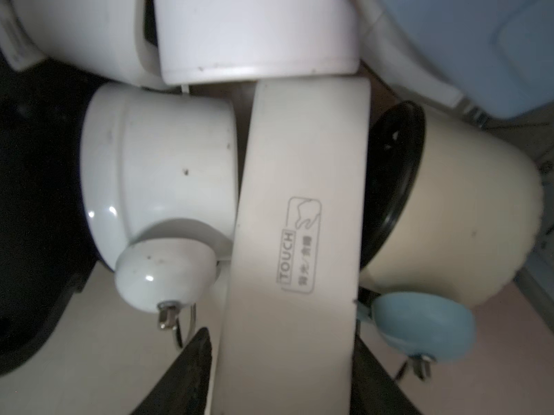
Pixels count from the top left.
Operator: How far away does point column 27, row 90 sit from the point where this was shot, in inches?
Robot: 2.9 inches.
Operator: At what distance from the camera does the cream alarm clock at column 302, row 162 appear, in inches?
Robot: 3.4 inches.
Operator: Checking: how far is point column 298, row 277 from my camera right now, in inches?
Robot: 3.2 inches.
Operator: the depth at point column 131, row 48, in inches?
Robot: 2.8 inches.
